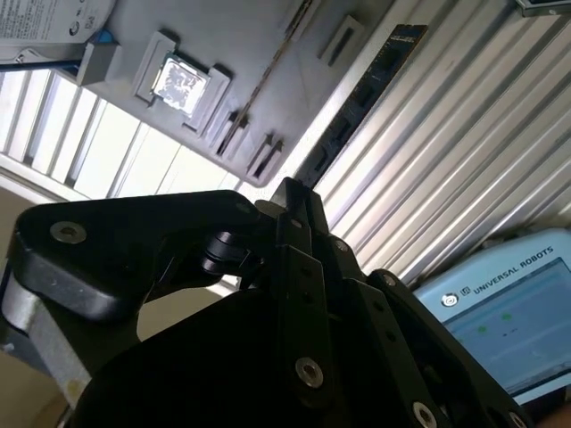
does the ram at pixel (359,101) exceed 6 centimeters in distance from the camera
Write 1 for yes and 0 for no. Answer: 1
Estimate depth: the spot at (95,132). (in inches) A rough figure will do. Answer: 12 inches
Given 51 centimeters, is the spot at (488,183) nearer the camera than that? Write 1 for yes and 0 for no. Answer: 1
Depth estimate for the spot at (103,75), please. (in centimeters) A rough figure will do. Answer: 28 centimeters
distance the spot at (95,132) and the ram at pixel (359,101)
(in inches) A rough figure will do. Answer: 10 inches
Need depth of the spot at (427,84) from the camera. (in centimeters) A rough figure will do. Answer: 29 centimeters
